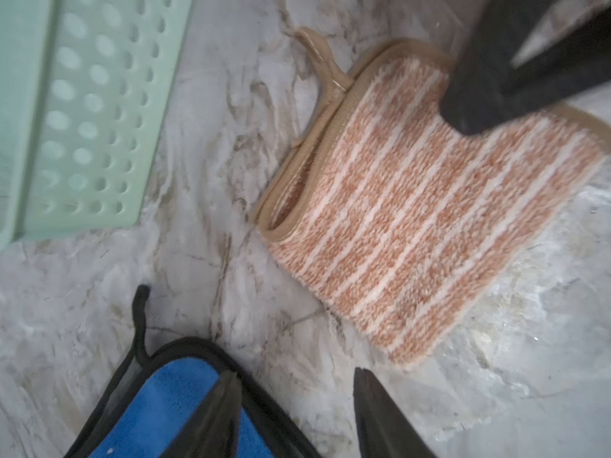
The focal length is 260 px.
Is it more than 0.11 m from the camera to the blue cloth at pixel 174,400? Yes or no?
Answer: yes
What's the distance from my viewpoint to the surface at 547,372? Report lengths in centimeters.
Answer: 13.5 cm
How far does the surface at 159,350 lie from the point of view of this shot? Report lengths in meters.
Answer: 0.190 m
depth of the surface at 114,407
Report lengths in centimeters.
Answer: 18.9 cm
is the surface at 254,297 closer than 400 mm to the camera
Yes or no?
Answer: yes
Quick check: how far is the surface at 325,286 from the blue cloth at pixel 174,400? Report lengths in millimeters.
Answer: 129 mm
